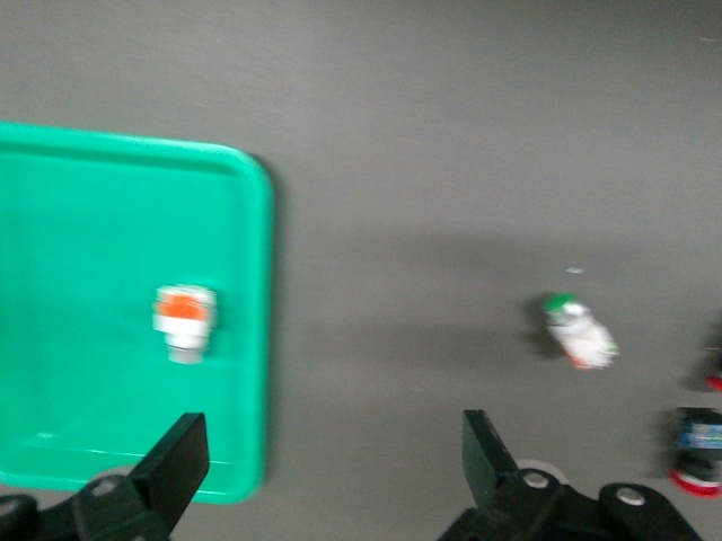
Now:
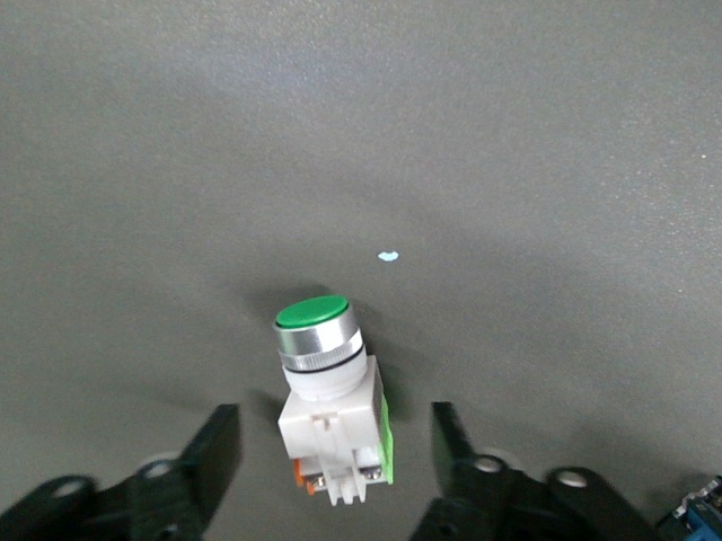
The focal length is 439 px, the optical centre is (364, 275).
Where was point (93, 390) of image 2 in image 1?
[463, 373]
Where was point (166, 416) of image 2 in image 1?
[497, 373]
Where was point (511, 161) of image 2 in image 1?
[612, 219]
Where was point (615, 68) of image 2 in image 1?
[640, 174]
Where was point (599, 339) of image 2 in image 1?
[671, 271]
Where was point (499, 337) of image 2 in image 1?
[629, 286]
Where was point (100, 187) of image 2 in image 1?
[453, 288]
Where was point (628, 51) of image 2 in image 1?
[643, 166]
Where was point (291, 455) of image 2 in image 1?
[576, 357]
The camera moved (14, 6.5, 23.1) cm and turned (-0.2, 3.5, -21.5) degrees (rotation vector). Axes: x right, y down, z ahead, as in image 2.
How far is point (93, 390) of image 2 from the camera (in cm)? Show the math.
Match in image 1: (463, 373)
Lens distortion: small
Without the rotation = (463, 373) rotated by (0.2, -3.5, 21.5) degrees = (394, 395)
Shift in x = 394 - 93 = 301 px
Pixels from centre = 394 - 364 = 30 px
Depth = (focal length * move right - pixels from centre * move ahead) / shift = (439 * 14 - 30 * 23.1) / 301 = (6146 - 693) / 301 = 5453 / 301 = 18.1 cm
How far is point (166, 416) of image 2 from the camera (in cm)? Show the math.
Match in image 1: (497, 373)
Lens distortion: small
Without the rotation = (497, 373) rotated by (0.2, -3.5, 21.5) degrees = (425, 406)
Shift in x = 425 - 166 = 259 px
Pixels from centre = 425 - 364 = 61 px
Depth = (focal length * move right - pixels from centre * move ahead) / shift = (439 * 14 - 61 * 23.1) / 259 = (6146 - 1409.1) / 259 = 4736.9 / 259 = 18.3 cm
